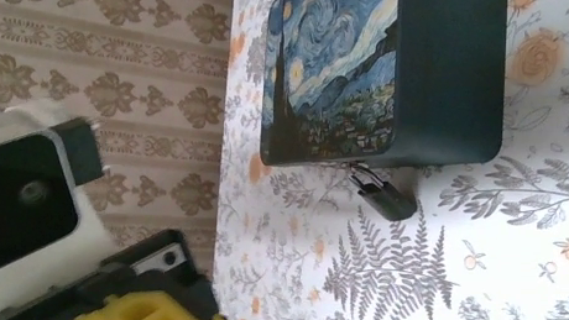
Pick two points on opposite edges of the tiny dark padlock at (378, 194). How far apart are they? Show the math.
Physical span ~ 4.7 cm
Endpoints: (350, 176), (410, 215)
Span in the image = sqrt((410 - 350)**2 + (215 - 176)**2) = 72 px
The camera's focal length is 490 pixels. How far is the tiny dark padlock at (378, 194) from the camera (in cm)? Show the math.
Distance = focal length * physical span / span in the image = 490 * 4.7 / 72 = 32.0 cm
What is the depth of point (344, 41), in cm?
27.1
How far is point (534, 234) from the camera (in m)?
0.239
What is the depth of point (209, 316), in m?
0.153
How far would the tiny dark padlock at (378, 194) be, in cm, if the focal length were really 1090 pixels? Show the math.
Distance = focal length * physical span / span in the image = 1090 * 4.7 / 72 = 71.2 cm
